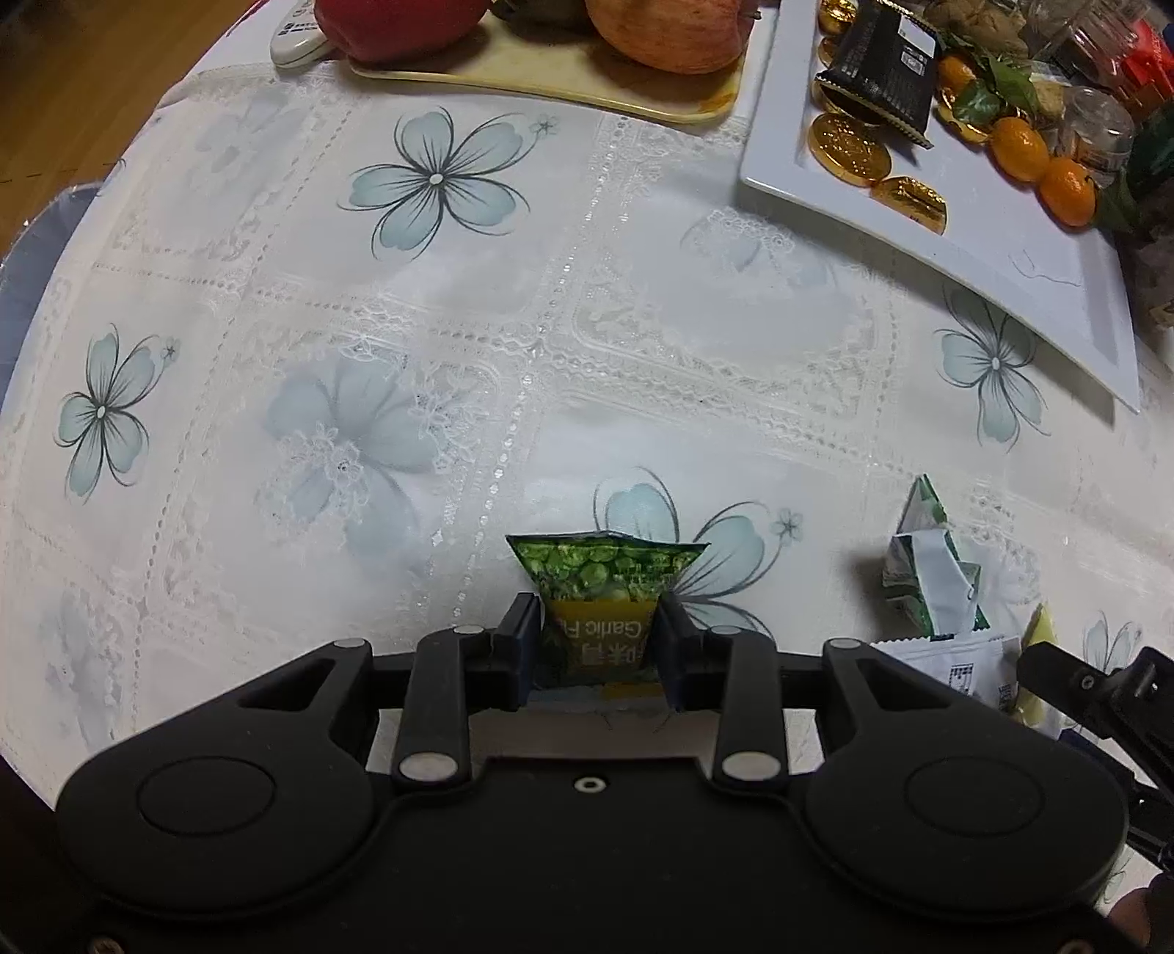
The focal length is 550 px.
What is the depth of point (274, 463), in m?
0.169
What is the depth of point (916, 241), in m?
0.176
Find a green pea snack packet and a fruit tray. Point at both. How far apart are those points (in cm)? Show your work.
Green pea snack packet: at (601, 584), depth ≈ 13.4 cm
Fruit tray: at (1037, 269), depth ≈ 20.0 cm
Difference in the image plane ≈ 26.7 cm
Depth difference = 20.0 − 13.4 = 6.6 cm
Total distance = √(difference in the image plane² + depth difference²) = √(26.7² + 6.6²) = 27.5 cm
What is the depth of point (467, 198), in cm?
18.7
